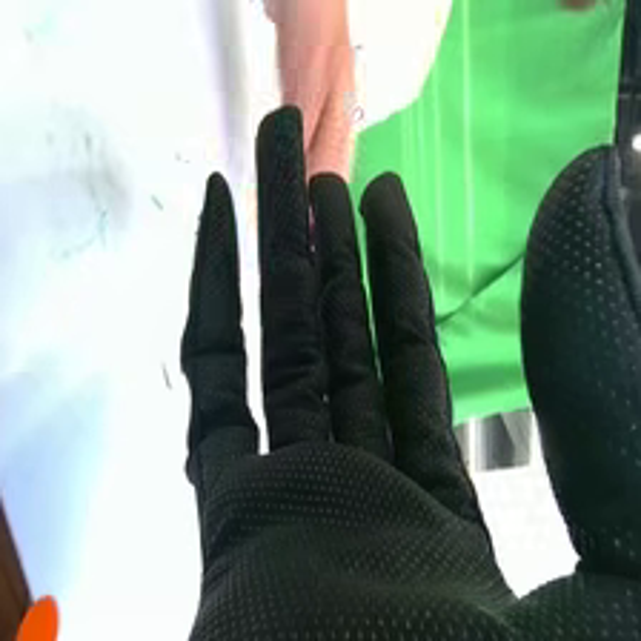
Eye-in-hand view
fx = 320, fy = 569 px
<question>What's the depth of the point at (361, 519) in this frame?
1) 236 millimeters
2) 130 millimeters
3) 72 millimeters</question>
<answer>3) 72 millimeters</answer>
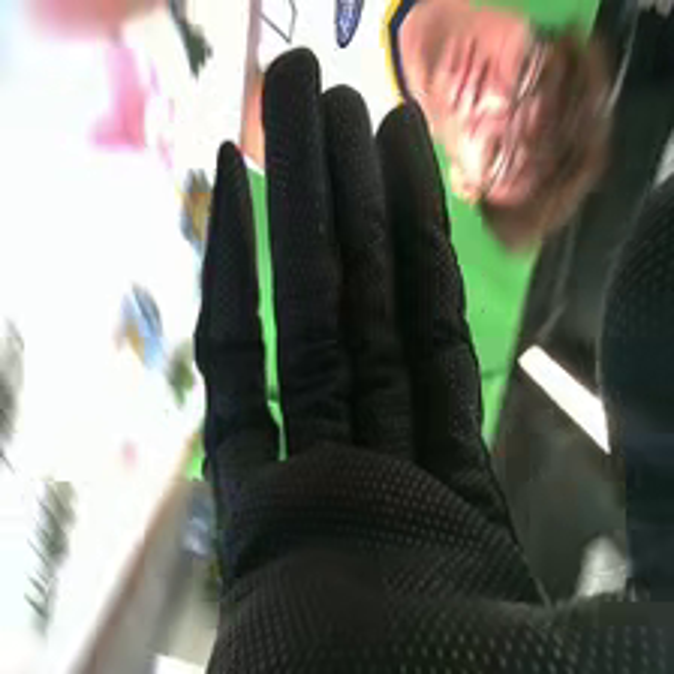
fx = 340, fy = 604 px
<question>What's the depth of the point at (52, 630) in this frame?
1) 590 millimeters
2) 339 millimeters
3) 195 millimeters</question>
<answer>3) 195 millimeters</answer>
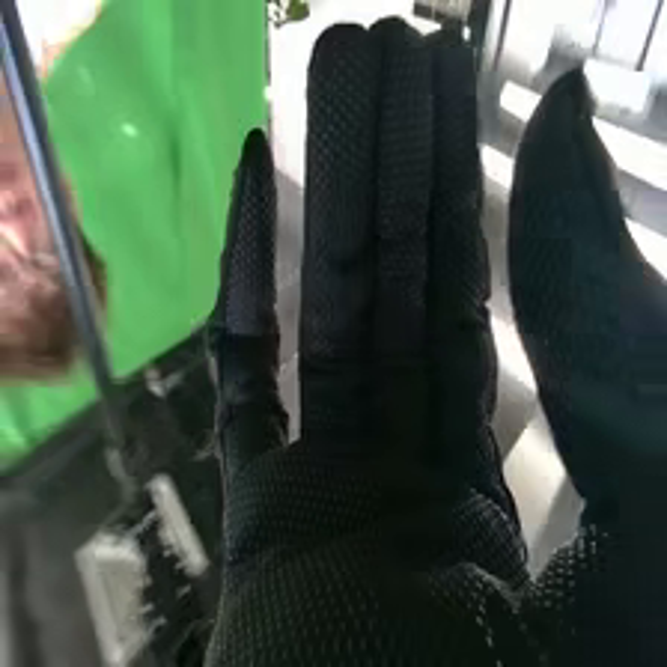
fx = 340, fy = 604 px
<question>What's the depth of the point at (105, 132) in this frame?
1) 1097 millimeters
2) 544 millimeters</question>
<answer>1) 1097 millimeters</answer>
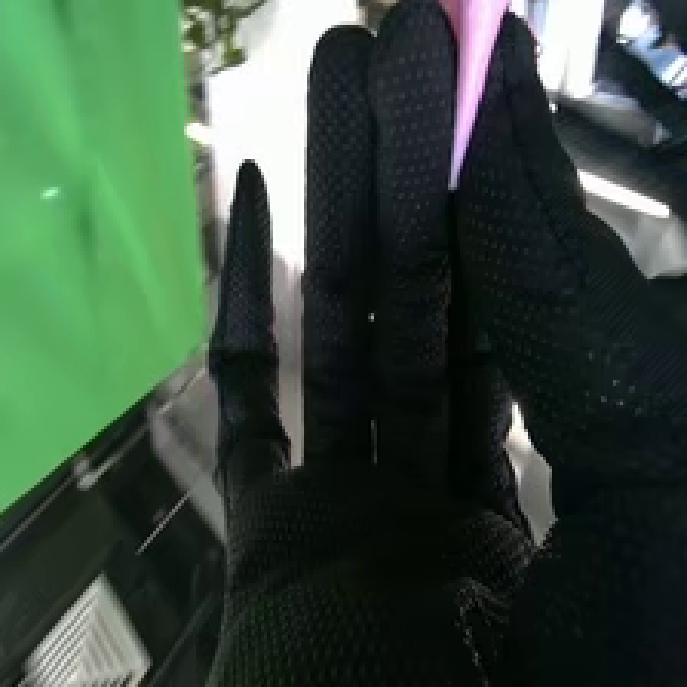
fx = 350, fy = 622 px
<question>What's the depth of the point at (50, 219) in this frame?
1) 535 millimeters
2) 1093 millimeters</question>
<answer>2) 1093 millimeters</answer>
